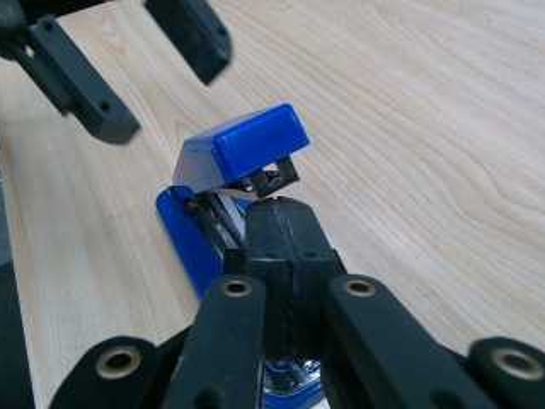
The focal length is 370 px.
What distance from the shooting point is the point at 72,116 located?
0.285 metres

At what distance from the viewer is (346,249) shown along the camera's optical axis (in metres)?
0.193

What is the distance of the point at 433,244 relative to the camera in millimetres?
193

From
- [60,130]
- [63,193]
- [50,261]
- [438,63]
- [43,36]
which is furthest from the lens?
[438,63]

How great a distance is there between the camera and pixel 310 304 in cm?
7.5

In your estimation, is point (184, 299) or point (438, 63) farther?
point (438, 63)

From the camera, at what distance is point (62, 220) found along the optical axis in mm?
216

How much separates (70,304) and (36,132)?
0.165 metres

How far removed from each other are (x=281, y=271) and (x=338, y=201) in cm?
14.6

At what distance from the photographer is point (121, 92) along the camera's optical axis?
30.3 cm

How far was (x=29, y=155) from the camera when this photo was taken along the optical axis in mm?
257

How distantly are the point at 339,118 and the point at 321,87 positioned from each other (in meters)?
0.040

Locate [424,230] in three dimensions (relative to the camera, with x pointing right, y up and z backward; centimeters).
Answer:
(7.9, -1.4, -19.9)

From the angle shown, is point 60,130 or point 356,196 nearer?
point 356,196

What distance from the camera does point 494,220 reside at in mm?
201

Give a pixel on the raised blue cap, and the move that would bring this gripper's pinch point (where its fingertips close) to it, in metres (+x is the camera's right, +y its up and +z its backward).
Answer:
(246, 144), offset (-0.006, 0.021, 0.026)

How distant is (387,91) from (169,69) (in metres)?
0.185

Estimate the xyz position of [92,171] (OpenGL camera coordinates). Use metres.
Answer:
(-0.122, 0.023, -0.243)
